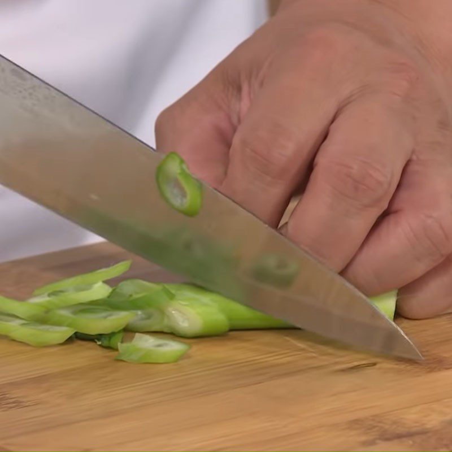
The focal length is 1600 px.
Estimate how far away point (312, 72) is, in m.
0.379
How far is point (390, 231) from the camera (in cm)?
38.0
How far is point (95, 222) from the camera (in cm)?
38.9
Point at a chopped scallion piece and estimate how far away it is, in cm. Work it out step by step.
Pixel: (86, 278)
Endpoints: (33, 293), (130, 265)
Apparent size = sqrt((130 - 33)**2 + (293 - 265)**2) = 101 px
Physical size ~ 2.6 cm
Distance from the camera = focal length * physical size / apparent size = 1600 * 2.6 / 101 = 41.2 cm
